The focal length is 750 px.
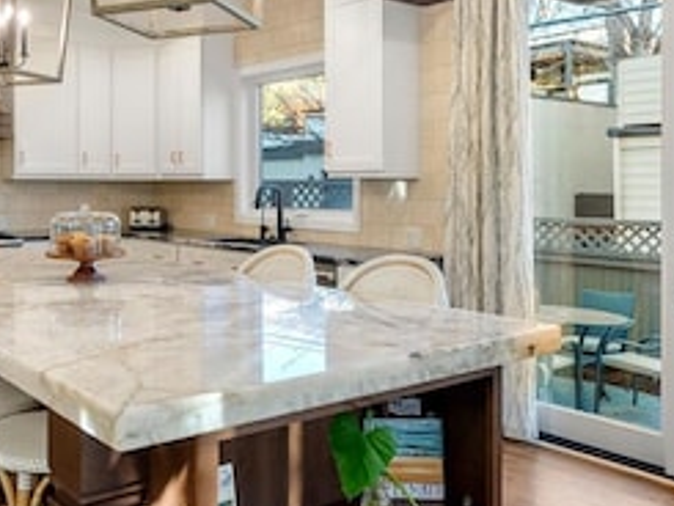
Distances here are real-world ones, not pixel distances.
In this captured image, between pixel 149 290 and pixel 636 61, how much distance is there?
2651 millimetres

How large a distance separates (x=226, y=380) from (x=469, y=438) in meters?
0.85

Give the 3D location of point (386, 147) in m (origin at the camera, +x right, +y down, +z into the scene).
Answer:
(0.24, -0.60, 4.27)

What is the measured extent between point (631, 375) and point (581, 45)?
1.61m

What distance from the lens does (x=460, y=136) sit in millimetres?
4114

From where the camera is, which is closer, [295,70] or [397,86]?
[397,86]

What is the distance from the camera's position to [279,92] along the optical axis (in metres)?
5.65

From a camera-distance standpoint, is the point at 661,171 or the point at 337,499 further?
the point at 661,171

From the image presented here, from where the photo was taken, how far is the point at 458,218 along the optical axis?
164 inches

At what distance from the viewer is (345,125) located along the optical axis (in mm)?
4422

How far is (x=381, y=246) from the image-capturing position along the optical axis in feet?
15.7

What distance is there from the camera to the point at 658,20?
3.69m

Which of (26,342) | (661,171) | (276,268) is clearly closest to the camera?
(26,342)

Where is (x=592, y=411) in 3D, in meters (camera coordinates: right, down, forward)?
(1.19, 0.75, 4.10)

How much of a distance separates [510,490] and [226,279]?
5.21 feet

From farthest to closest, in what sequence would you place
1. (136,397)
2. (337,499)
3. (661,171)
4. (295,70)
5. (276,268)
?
(295,70)
(661,171)
(276,268)
(337,499)
(136,397)

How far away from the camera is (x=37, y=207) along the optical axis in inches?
225

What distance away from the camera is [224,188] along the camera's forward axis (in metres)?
5.95

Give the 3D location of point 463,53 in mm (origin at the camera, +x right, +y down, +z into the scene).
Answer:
(628, -1061, 4079)

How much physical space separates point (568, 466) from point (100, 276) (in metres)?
2.39

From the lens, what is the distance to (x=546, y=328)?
192 centimetres

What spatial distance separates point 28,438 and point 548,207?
312 cm

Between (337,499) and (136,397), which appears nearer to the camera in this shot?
(136,397)
